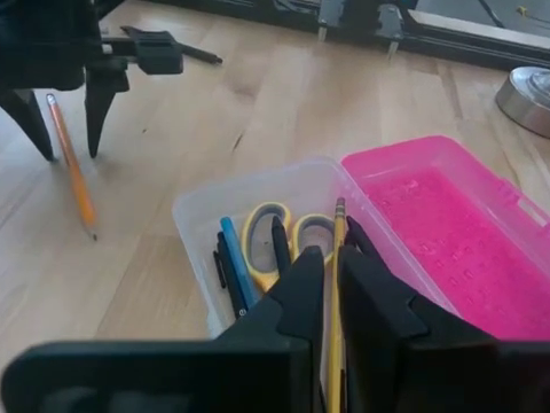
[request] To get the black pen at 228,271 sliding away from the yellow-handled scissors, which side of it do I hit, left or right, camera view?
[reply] Right
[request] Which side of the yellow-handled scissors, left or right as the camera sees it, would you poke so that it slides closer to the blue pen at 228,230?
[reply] Right
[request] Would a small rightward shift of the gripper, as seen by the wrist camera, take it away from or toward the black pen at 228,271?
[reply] Away from
